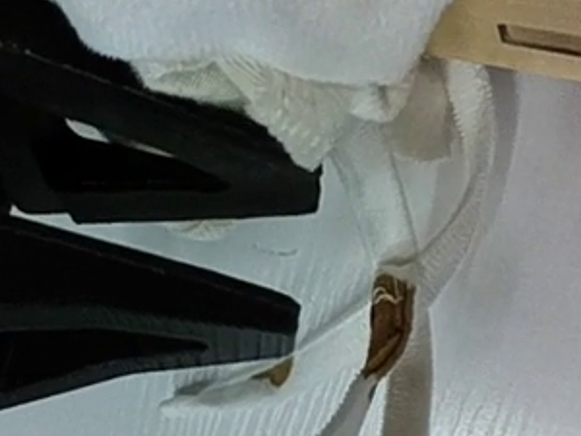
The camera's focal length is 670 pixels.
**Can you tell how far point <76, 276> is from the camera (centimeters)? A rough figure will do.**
9cm

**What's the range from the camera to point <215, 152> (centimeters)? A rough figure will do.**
12cm

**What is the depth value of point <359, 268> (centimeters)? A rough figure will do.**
20cm

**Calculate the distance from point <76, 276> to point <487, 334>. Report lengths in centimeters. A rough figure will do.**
13cm

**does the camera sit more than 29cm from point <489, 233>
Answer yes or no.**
no

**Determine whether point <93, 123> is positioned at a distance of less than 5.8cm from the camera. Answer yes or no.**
no

